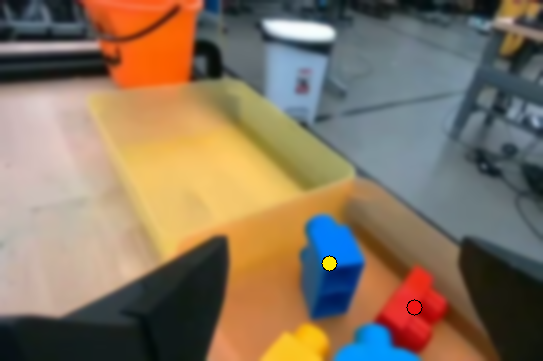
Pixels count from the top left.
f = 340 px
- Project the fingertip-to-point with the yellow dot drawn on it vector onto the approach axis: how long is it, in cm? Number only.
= 11.1
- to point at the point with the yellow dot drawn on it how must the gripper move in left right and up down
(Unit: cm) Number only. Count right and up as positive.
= (-0.1, -7.6)
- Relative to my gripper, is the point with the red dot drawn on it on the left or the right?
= right
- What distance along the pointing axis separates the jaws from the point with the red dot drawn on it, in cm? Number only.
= 11.7
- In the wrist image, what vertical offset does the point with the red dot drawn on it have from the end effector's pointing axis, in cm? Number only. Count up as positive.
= -11.8
